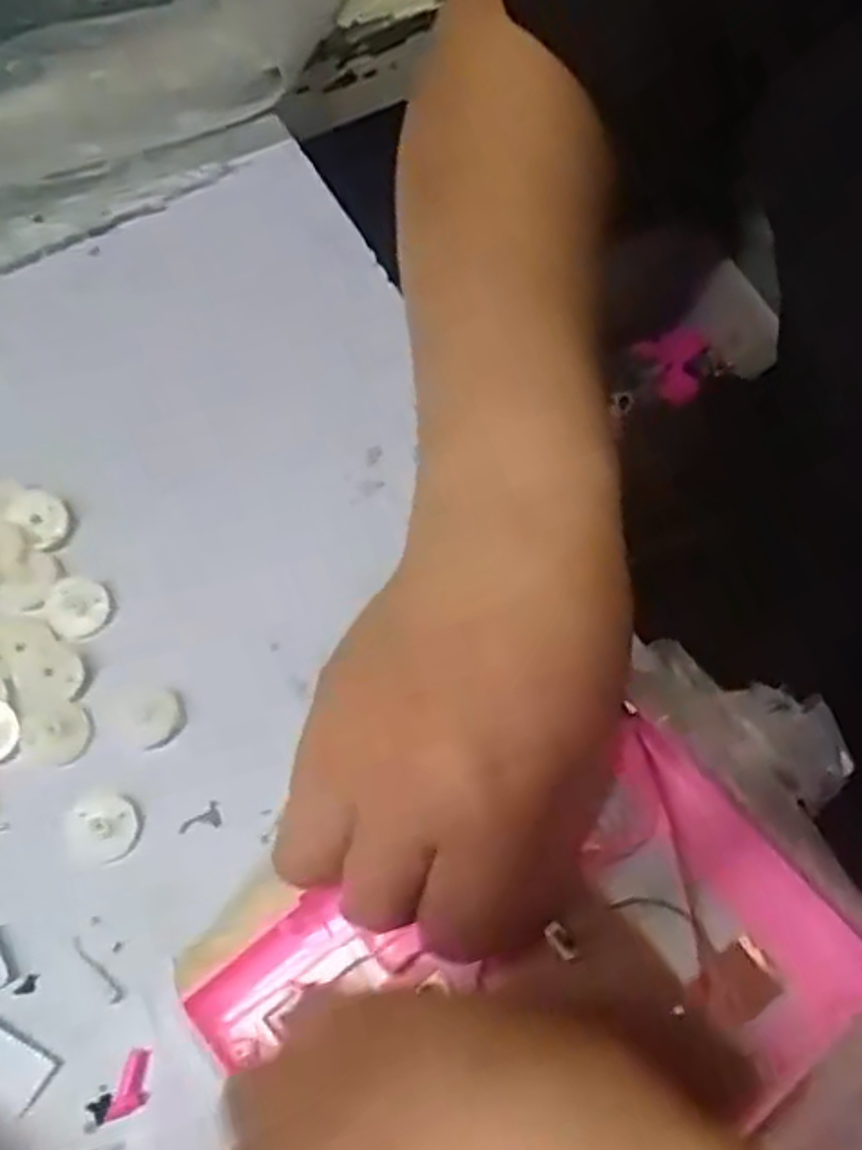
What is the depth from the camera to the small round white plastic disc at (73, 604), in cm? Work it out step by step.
Edges: (42, 608), (113, 608)
True size across the view ≈ 2.7 cm
Size in pixels = 113 - 42 = 71 px
Focal length ≈ 1010 px
Depth = focal length · true size / size in pixels = 1010 · 2.7 / 71 = 38.4 cm
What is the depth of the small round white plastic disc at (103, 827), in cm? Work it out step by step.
Edges: (64, 827), (142, 827)
True size across the view ≈ 2.7 cm
Size in pixels = 142 - 64 = 78 px
Depth = focal length · true size / size in pixels = 1010 · 2.7 / 78 = 35.0 cm
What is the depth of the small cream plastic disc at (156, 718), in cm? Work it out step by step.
Edges: (156, 688), (156, 749)
True size across the view ≈ 2.2 cm
Size in pixels = 749 - 688 = 61 px
Depth = focal length · true size / size in pixels = 1010 · 2.2 / 61 = 36.4 cm
